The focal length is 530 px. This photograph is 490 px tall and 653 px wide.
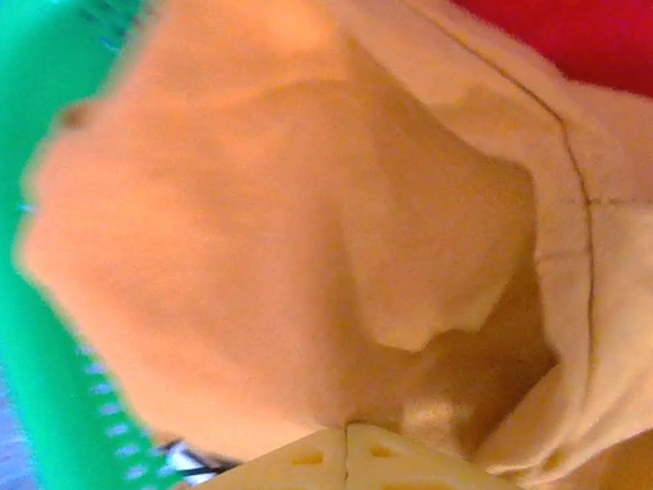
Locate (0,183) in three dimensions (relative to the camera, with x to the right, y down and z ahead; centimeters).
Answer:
(-11.4, -2.2, 18.7)

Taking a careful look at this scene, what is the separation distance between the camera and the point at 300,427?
109mm

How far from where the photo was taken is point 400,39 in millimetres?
108

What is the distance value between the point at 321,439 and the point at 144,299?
64mm

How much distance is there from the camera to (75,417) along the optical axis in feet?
0.523

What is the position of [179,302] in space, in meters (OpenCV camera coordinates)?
(-0.034, 0.014, 0.125)

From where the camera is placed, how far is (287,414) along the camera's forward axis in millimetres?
110

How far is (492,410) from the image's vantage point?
0.109 m

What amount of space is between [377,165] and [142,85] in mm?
60

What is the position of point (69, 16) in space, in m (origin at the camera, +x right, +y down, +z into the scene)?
(-0.092, -0.082, 0.191)

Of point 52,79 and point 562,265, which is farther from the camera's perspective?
point 52,79

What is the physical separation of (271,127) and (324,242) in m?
0.030

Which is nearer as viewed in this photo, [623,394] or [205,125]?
[623,394]

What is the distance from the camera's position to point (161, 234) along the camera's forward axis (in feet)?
0.417

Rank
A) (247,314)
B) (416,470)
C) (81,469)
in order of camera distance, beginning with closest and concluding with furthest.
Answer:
(416,470) < (247,314) < (81,469)

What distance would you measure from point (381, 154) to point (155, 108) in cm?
5.5

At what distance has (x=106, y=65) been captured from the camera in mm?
206

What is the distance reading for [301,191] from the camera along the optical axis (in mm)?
119

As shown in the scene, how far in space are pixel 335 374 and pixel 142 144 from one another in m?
0.071

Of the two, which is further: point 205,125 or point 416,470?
point 205,125

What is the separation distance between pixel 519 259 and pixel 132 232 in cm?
9.0

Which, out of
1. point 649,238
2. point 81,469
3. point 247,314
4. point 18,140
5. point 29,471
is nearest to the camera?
point 649,238

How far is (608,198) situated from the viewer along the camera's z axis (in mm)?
100
